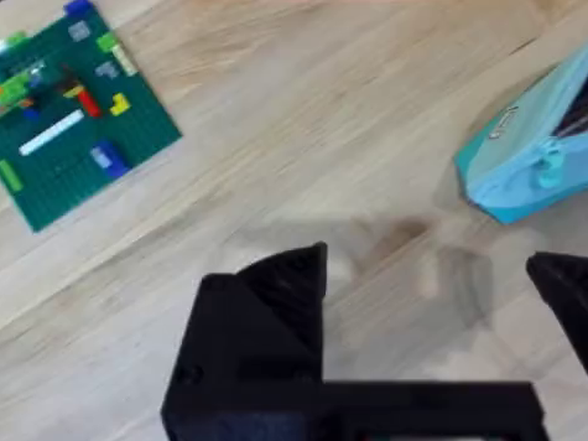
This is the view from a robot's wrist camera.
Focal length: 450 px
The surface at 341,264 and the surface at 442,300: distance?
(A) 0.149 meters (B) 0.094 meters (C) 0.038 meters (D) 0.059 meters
B
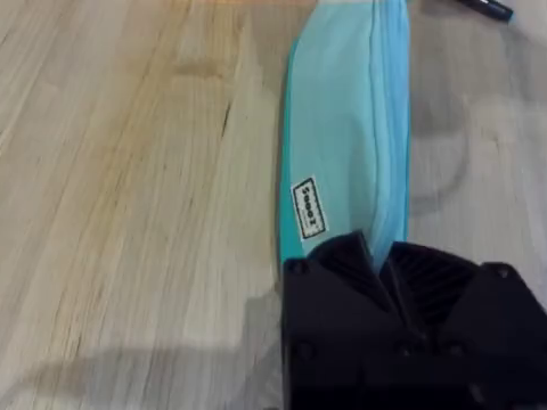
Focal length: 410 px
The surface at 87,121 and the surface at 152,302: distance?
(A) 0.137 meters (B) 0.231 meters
A
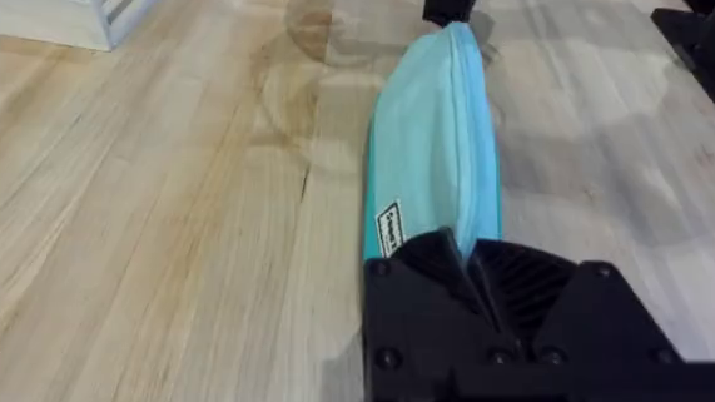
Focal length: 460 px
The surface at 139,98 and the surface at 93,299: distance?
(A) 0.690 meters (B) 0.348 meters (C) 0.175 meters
C
